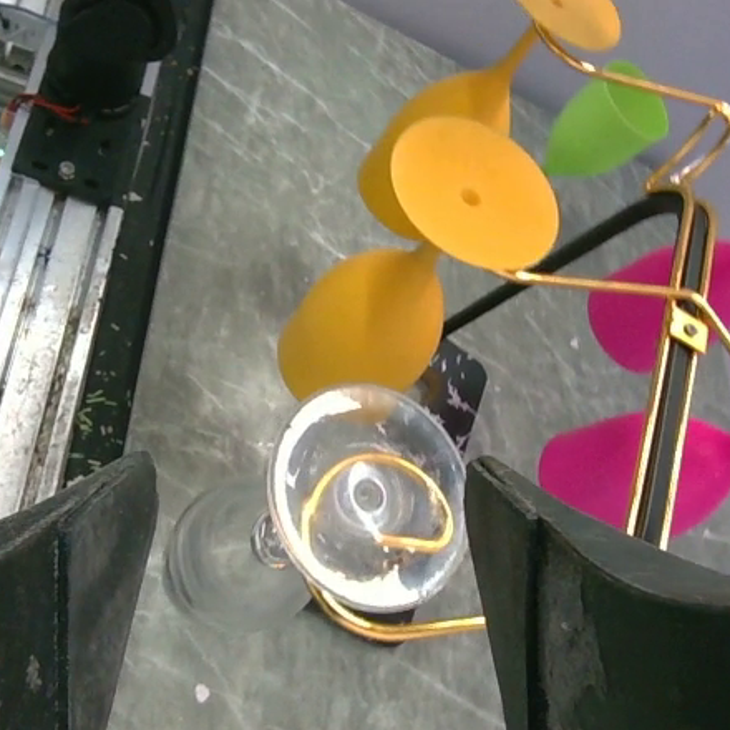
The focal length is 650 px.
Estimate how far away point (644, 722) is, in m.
0.07
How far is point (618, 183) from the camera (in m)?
0.84
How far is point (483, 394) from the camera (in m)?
0.61
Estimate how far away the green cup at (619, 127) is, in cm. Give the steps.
Actual span ≈ 10.1 cm
Opposite edges: (553, 127), (667, 127)
Span in the image = 667 - 553 = 114 px
Depth = focal length · actual span / span in the image = 650 · 10.1 / 114 = 57.6 cm
